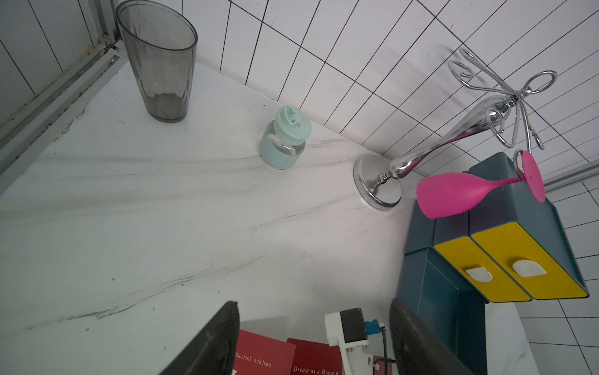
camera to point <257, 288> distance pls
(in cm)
31.5

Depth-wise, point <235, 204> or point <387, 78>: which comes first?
point <235, 204>

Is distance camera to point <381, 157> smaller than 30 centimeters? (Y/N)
N

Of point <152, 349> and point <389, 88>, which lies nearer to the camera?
point <152, 349>

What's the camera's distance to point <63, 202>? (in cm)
25.1

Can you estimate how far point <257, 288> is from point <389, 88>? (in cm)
47.6

